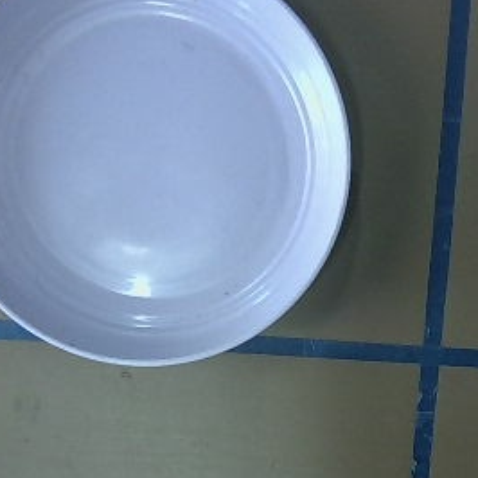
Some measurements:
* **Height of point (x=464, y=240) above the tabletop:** 0 mm
